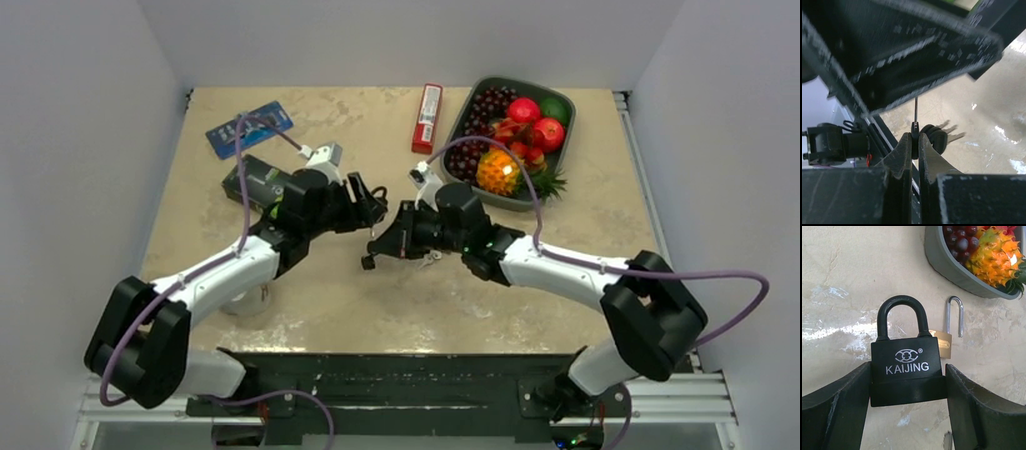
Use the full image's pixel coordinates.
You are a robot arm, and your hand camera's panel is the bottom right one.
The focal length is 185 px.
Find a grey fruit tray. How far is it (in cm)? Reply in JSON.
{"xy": [935, 256], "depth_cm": 31.0}
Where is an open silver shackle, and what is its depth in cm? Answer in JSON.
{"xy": [948, 317], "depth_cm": 35.0}
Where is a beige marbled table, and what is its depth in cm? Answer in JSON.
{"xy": [822, 294], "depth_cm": 23.3}
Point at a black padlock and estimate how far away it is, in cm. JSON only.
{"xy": [907, 360], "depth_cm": 13.5}
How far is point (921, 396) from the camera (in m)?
0.130
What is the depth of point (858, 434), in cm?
11.4
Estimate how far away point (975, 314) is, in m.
0.407
